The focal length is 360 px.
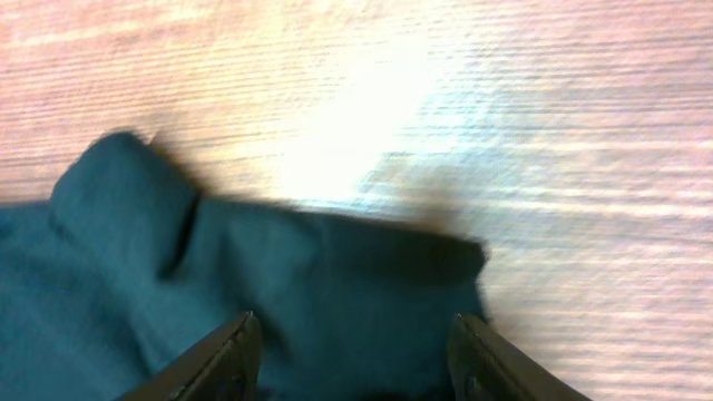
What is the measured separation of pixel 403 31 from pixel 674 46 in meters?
0.097

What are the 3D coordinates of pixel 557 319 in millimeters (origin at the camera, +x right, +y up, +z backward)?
(76, -45, -134)

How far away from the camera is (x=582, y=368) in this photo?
0.435 feet

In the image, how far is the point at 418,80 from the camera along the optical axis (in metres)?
0.143

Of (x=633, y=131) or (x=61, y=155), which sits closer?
(x=633, y=131)

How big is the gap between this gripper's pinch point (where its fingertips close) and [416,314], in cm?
4.9

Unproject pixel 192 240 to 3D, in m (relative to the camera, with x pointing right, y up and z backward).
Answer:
(-0.068, -0.017, -0.152)

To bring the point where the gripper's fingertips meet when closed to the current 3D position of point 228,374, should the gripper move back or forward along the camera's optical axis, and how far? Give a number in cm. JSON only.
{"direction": "back", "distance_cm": 1.9}

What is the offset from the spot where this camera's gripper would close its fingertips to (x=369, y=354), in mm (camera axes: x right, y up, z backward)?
(6, -25, -43)

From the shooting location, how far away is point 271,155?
0.152 metres

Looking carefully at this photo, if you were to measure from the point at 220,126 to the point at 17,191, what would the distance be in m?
0.109

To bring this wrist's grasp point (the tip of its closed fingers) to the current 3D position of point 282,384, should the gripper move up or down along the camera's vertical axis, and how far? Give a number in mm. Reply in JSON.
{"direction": "down", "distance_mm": 38}

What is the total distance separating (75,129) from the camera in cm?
16.7

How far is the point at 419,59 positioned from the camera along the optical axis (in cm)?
14.3

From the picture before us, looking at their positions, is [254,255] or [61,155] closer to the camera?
[254,255]

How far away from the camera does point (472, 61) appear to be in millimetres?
140

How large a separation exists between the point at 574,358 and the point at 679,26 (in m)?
0.126

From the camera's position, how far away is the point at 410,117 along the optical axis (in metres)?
0.143

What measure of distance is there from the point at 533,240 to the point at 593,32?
0.263 ft

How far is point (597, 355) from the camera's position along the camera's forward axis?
0.132 m

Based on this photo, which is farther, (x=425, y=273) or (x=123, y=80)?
(x=123, y=80)

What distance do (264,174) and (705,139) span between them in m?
0.164

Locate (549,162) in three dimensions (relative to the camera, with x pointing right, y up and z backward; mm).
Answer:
(74, 14, -135)

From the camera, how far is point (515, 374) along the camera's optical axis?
0.061 meters

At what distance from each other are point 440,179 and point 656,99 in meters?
0.082
